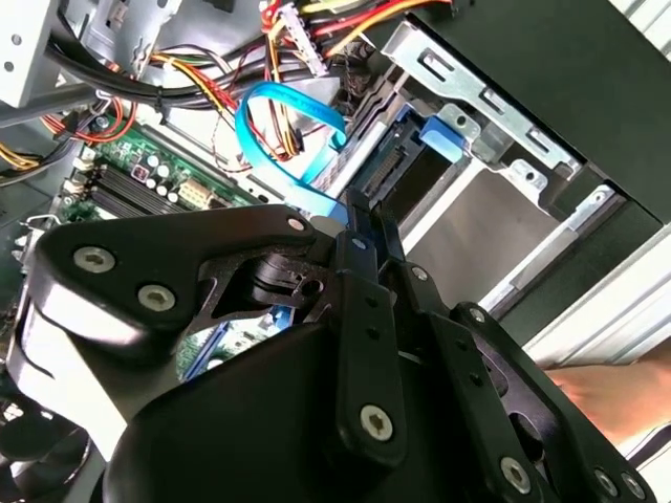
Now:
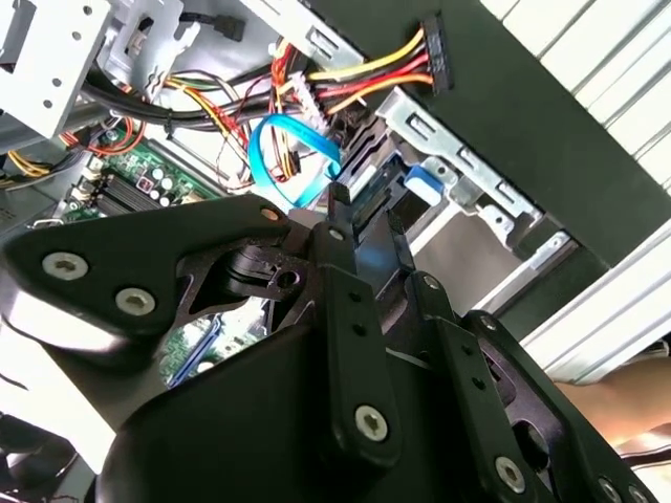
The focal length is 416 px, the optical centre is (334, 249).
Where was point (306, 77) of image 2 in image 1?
[299, 9]
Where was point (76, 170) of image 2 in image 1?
[67, 161]
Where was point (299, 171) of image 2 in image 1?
[302, 149]
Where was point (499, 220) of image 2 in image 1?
[530, 176]
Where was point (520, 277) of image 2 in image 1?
[557, 241]
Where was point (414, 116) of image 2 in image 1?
[427, 53]
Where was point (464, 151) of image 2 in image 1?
[488, 92]
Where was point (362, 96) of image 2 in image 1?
[364, 31]
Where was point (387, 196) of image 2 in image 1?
[400, 156]
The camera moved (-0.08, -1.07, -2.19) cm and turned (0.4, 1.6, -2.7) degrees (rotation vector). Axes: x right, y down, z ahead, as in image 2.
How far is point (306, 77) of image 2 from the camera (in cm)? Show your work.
In image 1: (299, 9)
Lens distortion: small
Corrected for the turn = (299, 9) rotated by (-0.4, -1.6, 2.7) degrees = (299, 11)
Disparity in y = 11 - 77 = -66 px
Pixels from centre = 11 - 249 = -238 px
Depth = (focal length * move down - pixels from centre * move ahead) / disparity = (416 * (-1.07) - (-238) * (-2.19)) / (-66) = (-445.12 - 521.22) / (-66) = -966.34 / (-66) = 14.6 cm
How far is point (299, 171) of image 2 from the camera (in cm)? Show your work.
In image 1: (302, 149)
Lens distortion: small
Corrected for the turn = (302, 149) rotated by (-0.4, -1.6, 2.7) degrees = (295, 150)
Disparity in y = 150 - 171 = -21 px
Pixels from centre = 150 - 249 = -99 px
Depth = (focal length * move down - pixels from centre * move ahead) / disparity = (416 * (-1.07) - (-99) * (-2.19)) / (-21) = (-445.12 - 216.81) / (-21) = -661.93 / (-21) = 31.5 cm
